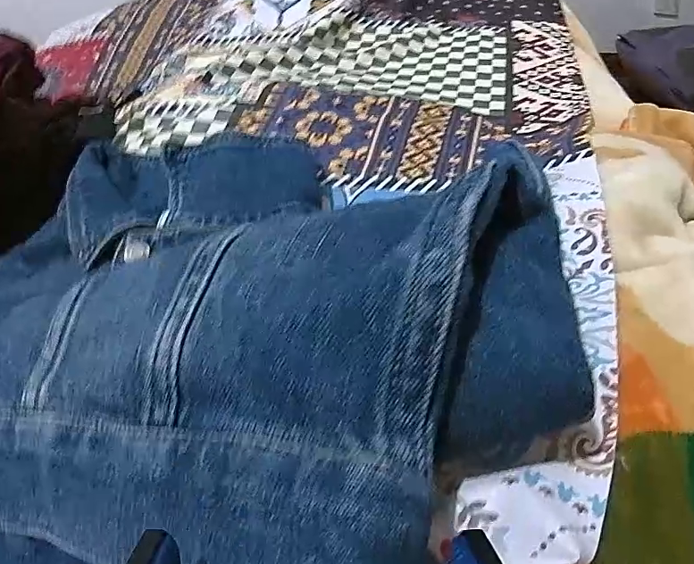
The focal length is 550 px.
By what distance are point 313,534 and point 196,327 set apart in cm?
6.3

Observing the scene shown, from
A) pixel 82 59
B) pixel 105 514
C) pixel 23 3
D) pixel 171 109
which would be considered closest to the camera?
pixel 105 514

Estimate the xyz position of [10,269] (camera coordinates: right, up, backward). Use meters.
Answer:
(-0.258, 0.023, -0.374)

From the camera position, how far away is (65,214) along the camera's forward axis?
1.207 ft

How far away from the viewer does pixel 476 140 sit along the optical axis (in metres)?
0.402

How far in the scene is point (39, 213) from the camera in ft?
1.420

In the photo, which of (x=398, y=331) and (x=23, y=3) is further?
(x=23, y=3)

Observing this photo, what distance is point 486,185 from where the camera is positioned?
5.78 inches

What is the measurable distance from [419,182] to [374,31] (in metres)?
0.292

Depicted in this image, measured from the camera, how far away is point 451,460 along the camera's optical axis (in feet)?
0.426

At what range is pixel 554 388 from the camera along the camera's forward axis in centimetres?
12.6

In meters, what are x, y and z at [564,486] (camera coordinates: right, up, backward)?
(0.058, -0.051, -0.129)

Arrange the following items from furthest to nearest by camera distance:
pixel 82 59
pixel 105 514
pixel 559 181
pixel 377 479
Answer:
pixel 82 59 → pixel 559 181 → pixel 105 514 → pixel 377 479

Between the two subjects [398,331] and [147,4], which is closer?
[398,331]

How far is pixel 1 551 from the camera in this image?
167mm

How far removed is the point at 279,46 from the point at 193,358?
1.548ft

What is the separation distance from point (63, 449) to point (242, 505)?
0.068 meters

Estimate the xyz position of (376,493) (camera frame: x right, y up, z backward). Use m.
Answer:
(0.007, -0.046, -0.113)

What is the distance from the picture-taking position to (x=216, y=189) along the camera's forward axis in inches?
14.03

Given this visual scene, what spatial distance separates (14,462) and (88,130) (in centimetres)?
36.4

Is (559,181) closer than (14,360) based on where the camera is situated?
No

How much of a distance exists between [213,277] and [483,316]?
75 millimetres

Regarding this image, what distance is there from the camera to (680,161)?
0.937 feet
